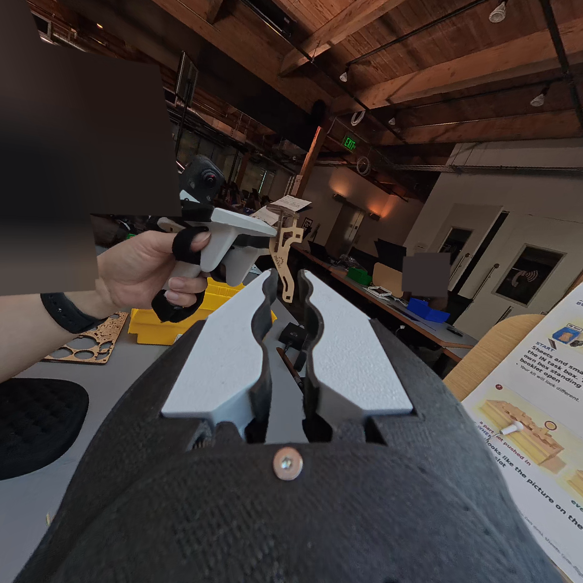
The picture puts the point at 344,382 at a depth of 0.07 metres.
Straight-line distance, the punched-out wooden sheet at 90,343 to the point at 318,256: 2.44 metres.
Of the point at 464,375 and the punched-out wooden sheet at 90,343, the one nearer the lens is the point at 464,375.
Depth-wise, of the point at 378,282 and the point at 139,333, the nearer is the point at 139,333.
Relative to the camera, the point at 318,256 sits at a depth of 2.74 metres.
The point at 524,34 appears at a camera distance of 2.39 metres.
From where the picture was taken, the point at 473,28 is about 2.53 metres away.
